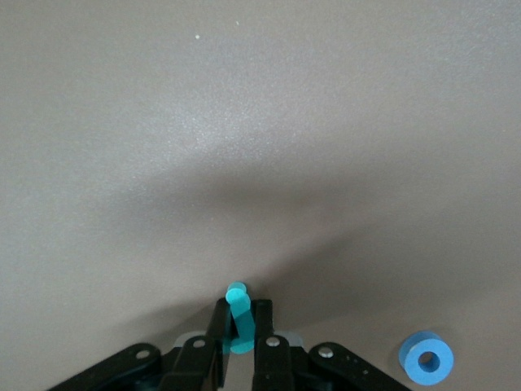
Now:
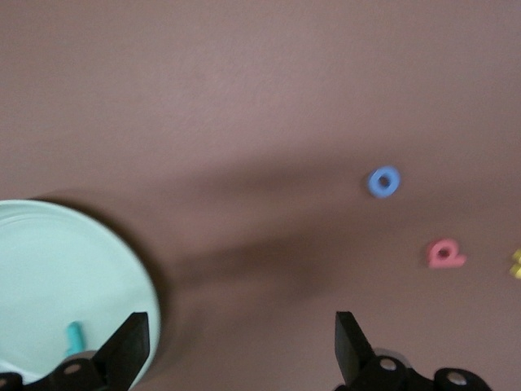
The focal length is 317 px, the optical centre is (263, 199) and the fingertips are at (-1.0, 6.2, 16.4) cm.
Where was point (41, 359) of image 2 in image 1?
out of view
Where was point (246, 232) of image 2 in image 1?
out of view
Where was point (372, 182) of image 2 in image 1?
[410, 360]
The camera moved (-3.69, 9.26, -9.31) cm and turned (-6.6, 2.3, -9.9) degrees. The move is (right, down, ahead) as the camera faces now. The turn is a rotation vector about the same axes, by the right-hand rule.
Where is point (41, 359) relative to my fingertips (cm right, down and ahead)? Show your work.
Same point in image 1: out of view, so can't triangulate
Estimated depth ≈ 28.2 cm
Right of the camera ≈ -20.0 cm
Down from the camera ≈ 14.5 cm
Offset = (right, down, depth) − fingertips = (-20.0, 14.5, 28.2) − (-1.0, 6.2, 16.4) = (-19.0, 8.3, 11.8) cm
If I closed now, would that point be between the fingertips? no
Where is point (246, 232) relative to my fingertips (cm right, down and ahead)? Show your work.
Same point in image 1: out of view, so can't triangulate
Estimated depth ≈ 27.3 cm
Right of the camera = (x − centre x) × depth ÷ focal length = (246 − 263) × 27.3 ÷ 317 = -1.5 cm
Down from the camera = (y − centre y) × depth ÷ focal length = (232 − 199) × 27.3 ÷ 317 = 2.8 cm
Offset = (right, down, depth) − fingertips = (-1.5, 2.8, 27.3) − (-1.0, 6.2, 16.4) = (-0.5, -3.4, 10.9) cm
If I closed now, would that point be between the fingertips? no
